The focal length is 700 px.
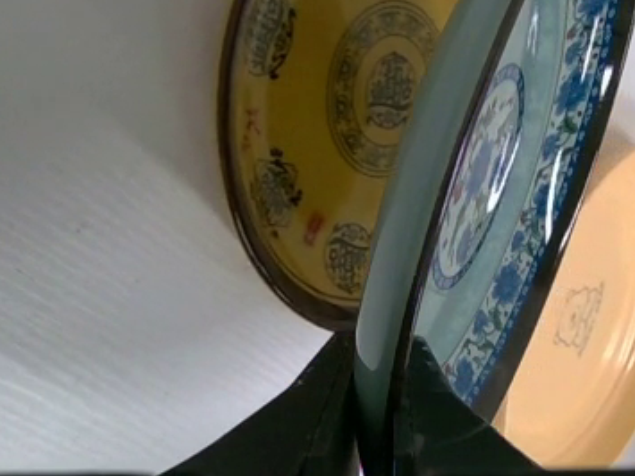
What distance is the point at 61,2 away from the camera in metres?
0.15

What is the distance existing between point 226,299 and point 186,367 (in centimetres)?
2.2

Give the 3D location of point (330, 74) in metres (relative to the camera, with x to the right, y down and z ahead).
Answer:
(0.004, -0.046, 0.202)

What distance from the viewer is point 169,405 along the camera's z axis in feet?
0.66

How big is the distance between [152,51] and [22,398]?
8.7 centimetres

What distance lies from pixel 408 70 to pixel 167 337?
11.0 centimetres

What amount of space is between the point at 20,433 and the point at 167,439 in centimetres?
4.1

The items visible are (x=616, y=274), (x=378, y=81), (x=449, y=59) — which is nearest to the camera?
(x=449, y=59)

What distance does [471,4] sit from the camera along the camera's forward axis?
108 millimetres

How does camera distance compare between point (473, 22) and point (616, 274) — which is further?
point (616, 274)

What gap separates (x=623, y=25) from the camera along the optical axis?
184 millimetres

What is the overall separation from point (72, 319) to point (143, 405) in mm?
34

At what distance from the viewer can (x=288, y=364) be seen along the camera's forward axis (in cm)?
22.7

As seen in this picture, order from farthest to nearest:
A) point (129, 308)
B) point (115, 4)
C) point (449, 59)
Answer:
point (129, 308), point (115, 4), point (449, 59)

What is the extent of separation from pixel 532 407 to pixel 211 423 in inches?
7.69

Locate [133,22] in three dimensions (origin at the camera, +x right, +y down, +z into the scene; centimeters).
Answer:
(-4.1, -4.9, 16.6)

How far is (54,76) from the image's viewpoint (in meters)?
0.16

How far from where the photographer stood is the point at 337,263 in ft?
0.73

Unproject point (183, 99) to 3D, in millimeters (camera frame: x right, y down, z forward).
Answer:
(-32, -34, 179)

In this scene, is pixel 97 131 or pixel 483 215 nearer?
pixel 97 131

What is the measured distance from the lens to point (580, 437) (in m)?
0.39

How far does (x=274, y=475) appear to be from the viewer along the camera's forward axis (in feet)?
0.25

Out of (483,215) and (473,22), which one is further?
(483,215)
